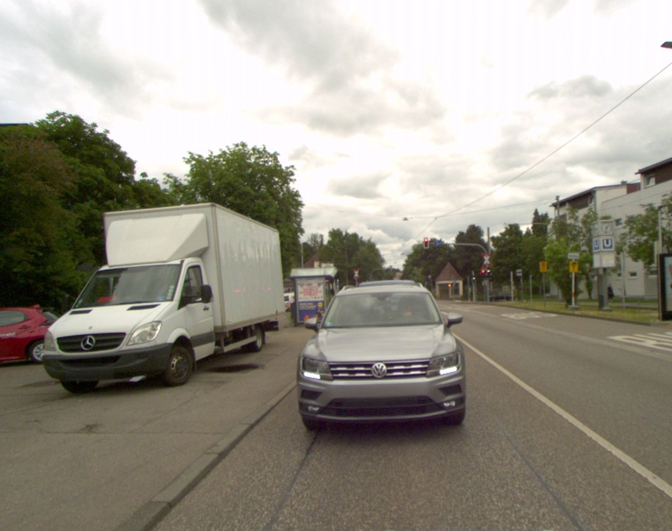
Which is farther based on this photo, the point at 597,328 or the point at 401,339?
the point at 597,328

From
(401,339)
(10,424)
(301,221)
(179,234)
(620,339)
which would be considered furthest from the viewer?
(301,221)

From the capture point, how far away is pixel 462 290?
7595 centimetres

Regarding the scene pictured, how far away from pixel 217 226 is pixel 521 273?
2079 inches

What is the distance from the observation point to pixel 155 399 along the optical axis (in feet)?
26.0

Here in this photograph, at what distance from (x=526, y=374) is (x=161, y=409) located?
247 inches

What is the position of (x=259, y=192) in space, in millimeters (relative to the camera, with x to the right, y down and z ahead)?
(-7414, -7312, 49635)

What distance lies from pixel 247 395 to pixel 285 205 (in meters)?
46.4

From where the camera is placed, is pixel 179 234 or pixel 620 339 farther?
pixel 620 339

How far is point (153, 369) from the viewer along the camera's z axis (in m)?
7.63

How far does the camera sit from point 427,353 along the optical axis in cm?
486

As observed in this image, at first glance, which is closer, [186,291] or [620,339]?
[186,291]

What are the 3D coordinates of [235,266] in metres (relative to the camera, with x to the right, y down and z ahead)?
(-2.16, 0.06, 10.86)

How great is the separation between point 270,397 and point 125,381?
2.15m

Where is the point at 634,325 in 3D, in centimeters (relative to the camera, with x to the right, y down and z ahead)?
(1088, 216, 1583)

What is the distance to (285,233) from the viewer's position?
46.8 metres

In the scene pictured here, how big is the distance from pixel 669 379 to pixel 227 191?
1672 inches

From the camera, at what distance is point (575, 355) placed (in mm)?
10413

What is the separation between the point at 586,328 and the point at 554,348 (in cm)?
589

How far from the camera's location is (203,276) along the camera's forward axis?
9.85 m

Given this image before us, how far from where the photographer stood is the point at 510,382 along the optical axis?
773 centimetres

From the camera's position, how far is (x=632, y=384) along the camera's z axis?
7194 millimetres

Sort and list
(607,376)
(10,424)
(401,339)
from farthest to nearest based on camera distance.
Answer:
(607,376), (10,424), (401,339)
